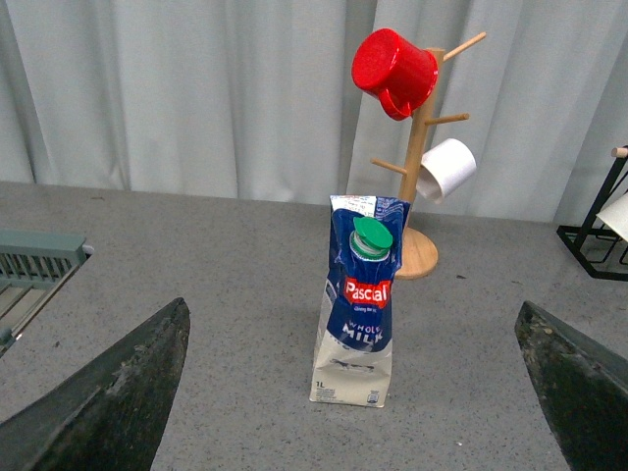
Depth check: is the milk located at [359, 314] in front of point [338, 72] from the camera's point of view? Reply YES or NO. YES
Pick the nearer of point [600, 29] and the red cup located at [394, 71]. The red cup located at [394, 71] is nearer the lens.
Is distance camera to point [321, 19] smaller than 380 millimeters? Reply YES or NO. NO
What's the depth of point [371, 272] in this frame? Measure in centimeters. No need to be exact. 29 centimeters from the camera.
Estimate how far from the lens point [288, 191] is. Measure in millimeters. Depth: 716 millimeters.
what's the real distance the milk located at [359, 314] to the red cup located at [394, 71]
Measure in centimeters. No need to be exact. About 26 centimeters.
